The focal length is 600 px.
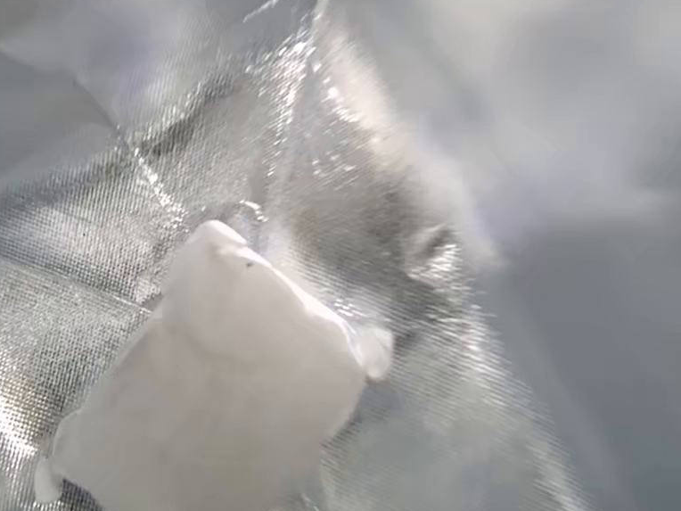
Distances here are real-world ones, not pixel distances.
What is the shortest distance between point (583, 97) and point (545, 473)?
0.108 m

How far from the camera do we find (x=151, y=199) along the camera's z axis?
194 millimetres

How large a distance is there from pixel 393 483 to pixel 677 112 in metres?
0.136

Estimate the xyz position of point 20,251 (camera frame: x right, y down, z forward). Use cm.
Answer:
(-11.0, -0.1, 18.9)

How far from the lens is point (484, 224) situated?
0.206 meters

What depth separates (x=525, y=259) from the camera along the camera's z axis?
0.208 metres

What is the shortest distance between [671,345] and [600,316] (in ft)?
0.068

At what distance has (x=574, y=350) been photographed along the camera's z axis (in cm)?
21.1

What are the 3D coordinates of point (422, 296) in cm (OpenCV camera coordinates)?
(2.3, 1.1, 20.5)

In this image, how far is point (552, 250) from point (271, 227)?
86 mm

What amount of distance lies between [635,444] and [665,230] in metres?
0.061

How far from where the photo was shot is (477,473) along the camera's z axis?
20.9 centimetres

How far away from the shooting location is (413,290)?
0.672 ft

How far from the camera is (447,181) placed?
20.4 centimetres

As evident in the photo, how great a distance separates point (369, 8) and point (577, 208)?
8.6cm

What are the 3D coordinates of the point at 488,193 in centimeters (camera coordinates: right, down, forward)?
(4.3, -1.9, 20.6)

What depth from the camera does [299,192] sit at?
7.84 inches

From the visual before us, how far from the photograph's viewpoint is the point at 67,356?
0.191 m
